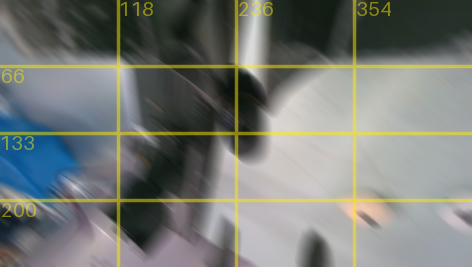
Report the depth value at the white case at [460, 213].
~10.1 in
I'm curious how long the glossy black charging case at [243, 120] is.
~2.1 in
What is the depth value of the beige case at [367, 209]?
~12.0 in
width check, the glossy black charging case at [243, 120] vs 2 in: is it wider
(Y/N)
N
